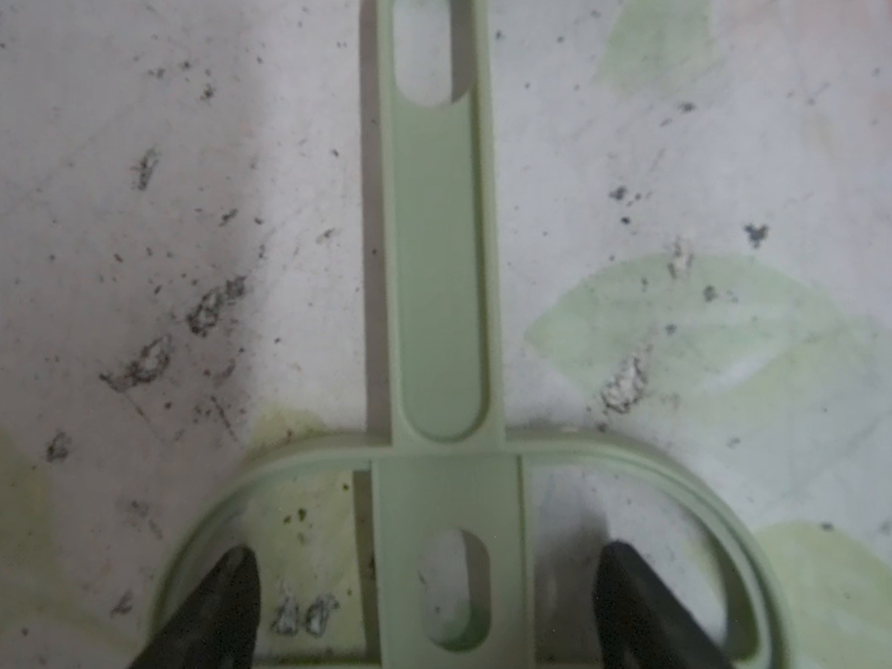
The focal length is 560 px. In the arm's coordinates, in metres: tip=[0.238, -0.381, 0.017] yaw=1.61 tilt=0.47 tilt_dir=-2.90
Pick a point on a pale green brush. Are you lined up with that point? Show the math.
Pale green brush: at (440, 220)
Spot straight below the gripper: (430, 570)
Offset right in the picture ~ 0.002 m
Offset up in the picture ~ 0.058 m
Picture right, in the arm's axes = (cos(yaw), sin(yaw)) = (cos(1.61), sin(1.61)) = (-0.039, 0.999)
Picture up, in the arm's axes = (-sin(yaw), cos(yaw)) = (-0.999, -0.039)
Move = offset right * picture right + offset up * picture up = 0.002 * (-0.039, 0.999) + 0.058 * (-0.999, -0.039) = (-0.058, 0.000) m
New position = tip + move = (0.238, -0.381) + (-0.058, 0.000) = (0.180, -0.381) m
Distance to move = sqrt((-0.058)**2 + 0.000**2) = 0.058 m
Lined up (within 0.02 m)? 0.058 >= 0.02, so no
